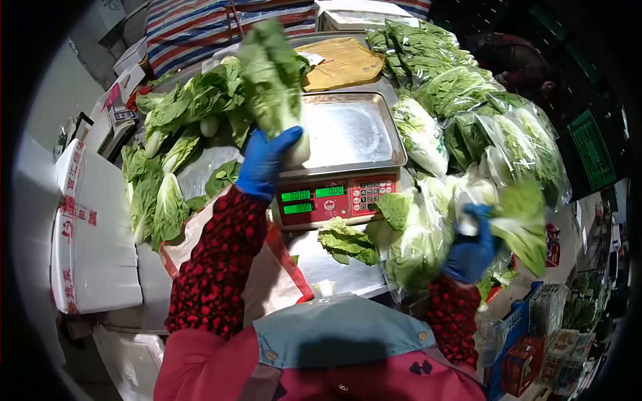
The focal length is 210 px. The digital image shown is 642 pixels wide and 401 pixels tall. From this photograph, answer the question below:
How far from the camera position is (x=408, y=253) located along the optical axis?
17.55 inches

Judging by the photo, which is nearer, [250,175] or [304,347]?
[304,347]

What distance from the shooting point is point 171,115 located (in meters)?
0.400

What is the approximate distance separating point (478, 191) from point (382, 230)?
255 mm

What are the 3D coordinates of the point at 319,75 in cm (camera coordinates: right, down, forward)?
(-3.4, -49.6, 62.3)

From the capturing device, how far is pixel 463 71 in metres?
0.424

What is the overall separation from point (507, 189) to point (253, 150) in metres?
0.373

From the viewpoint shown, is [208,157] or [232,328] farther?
[208,157]

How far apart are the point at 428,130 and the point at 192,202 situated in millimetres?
700

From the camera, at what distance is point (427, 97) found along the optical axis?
1.619 ft

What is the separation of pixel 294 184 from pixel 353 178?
5.41 inches

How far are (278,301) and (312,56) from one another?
0.859 meters

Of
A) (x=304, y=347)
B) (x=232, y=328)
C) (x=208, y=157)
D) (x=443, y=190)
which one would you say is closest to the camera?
(x=304, y=347)

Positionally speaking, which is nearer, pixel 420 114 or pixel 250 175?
pixel 250 175

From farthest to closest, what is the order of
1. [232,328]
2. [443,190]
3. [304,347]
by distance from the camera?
1. [443,190]
2. [232,328]
3. [304,347]

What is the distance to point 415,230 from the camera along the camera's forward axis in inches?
17.99

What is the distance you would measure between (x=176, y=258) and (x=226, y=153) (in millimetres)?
342

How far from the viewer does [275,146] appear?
26.2cm

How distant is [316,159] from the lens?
45.0cm

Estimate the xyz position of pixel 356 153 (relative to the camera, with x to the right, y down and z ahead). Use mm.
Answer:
(63, -134, 454)

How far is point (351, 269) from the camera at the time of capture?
0.505m

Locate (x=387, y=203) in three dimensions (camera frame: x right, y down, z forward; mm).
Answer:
(120, -19, 417)

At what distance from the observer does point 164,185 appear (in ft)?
1.509
